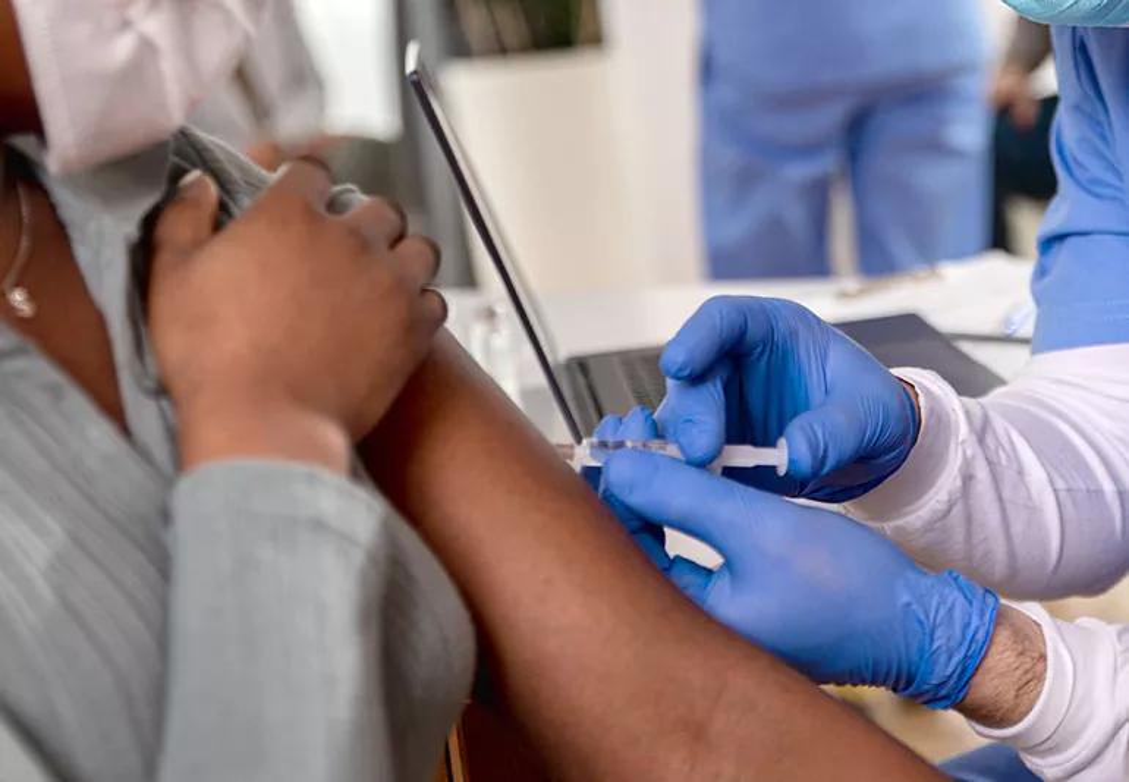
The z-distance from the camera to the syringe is 101.1cm.
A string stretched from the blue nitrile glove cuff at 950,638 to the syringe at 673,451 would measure 16.4cm.
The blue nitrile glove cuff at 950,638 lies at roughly 96.7cm from the camera.
